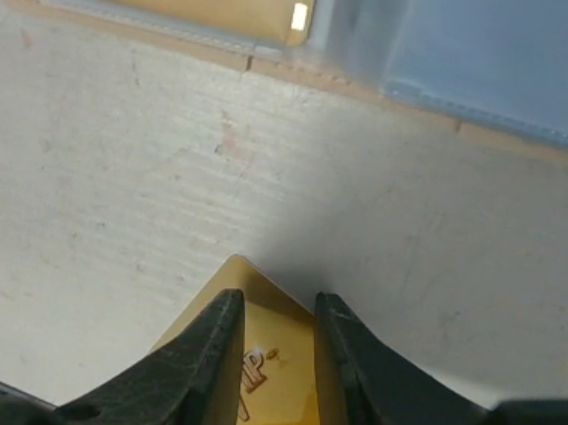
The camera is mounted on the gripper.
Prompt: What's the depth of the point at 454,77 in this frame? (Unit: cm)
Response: Depth: 10.3 centimetres.

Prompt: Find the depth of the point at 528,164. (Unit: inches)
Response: Roughly 4.6 inches from the viewpoint.

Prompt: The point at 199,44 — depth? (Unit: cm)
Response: Roughly 11.8 centimetres.

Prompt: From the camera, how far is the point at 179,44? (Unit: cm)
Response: Roughly 12.8 centimetres.

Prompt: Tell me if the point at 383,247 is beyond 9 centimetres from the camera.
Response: Yes

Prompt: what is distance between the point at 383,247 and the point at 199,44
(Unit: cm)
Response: Just about 6.0 centimetres.

